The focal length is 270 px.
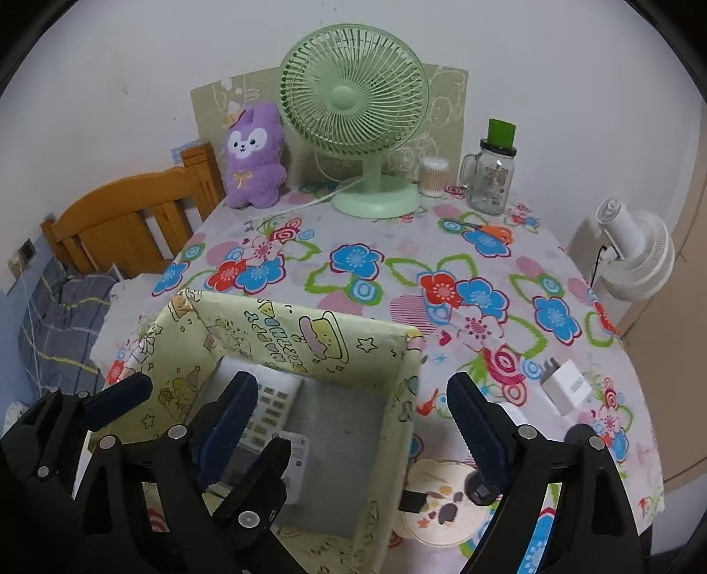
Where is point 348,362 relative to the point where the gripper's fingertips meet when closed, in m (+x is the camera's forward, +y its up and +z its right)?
(0.066, -0.007, -0.003)

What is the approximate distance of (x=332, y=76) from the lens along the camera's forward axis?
0.257 m

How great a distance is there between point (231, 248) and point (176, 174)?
32.3 centimetres

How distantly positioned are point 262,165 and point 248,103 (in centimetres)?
17.0

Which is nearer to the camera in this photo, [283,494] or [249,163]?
[283,494]

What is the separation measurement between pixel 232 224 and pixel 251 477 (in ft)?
1.570

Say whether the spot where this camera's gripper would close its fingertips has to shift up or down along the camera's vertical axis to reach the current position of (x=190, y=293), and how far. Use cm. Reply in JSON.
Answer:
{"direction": "up", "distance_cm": 4.4}

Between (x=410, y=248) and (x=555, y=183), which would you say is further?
(x=555, y=183)

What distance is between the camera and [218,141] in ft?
1.606

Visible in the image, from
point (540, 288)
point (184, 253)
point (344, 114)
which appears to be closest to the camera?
point (344, 114)

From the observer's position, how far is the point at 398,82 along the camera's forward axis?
0.831 feet

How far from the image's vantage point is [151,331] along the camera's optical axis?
168 millimetres

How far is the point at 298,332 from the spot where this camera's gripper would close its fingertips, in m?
0.072

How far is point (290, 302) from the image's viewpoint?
319mm

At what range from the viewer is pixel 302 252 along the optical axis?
38.9 centimetres

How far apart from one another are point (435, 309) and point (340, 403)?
15.5 cm

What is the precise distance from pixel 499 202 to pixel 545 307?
0.240m

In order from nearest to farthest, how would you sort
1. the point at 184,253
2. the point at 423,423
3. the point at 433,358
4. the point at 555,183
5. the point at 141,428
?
the point at 141,428 → the point at 423,423 → the point at 433,358 → the point at 184,253 → the point at 555,183

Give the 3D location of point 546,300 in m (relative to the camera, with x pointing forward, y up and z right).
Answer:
(0.304, 0.003, 0.268)

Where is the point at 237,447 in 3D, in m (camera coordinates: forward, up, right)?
(0.177, -0.114, -0.088)

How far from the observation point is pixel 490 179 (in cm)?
41.5

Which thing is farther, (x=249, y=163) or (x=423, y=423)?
(x=249, y=163)

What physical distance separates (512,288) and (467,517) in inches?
11.30

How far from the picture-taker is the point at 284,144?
51.0 cm

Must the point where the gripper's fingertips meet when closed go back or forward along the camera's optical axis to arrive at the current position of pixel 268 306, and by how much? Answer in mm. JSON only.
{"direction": "forward", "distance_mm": 53}

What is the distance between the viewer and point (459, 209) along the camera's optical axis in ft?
1.562

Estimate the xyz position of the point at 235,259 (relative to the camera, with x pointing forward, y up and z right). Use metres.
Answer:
(0.387, 0.066, -0.177)
